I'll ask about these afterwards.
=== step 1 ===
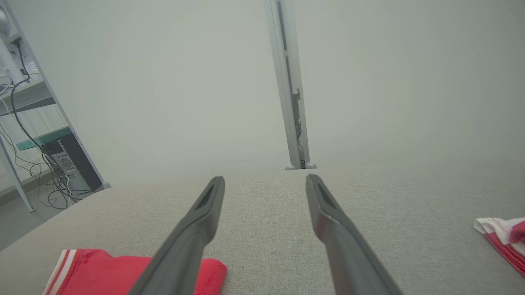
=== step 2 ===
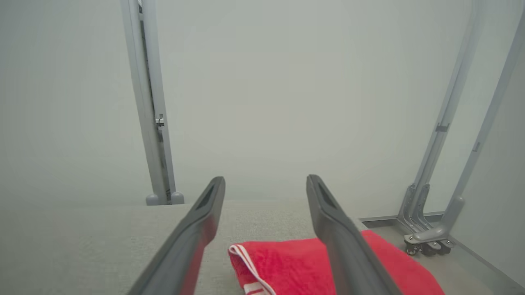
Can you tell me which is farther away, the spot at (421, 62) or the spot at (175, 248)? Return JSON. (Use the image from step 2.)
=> {"result": "spot at (421, 62)"}
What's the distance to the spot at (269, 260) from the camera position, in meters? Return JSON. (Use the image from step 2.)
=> {"result_m": 0.20}
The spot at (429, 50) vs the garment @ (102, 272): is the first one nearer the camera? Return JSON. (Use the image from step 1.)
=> {"result": false}
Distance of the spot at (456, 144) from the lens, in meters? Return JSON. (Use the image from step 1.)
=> {"result_m": 0.59}
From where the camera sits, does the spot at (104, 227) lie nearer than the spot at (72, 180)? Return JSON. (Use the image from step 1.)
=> {"result": true}
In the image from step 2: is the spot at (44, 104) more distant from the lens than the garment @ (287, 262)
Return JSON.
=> {"result": true}
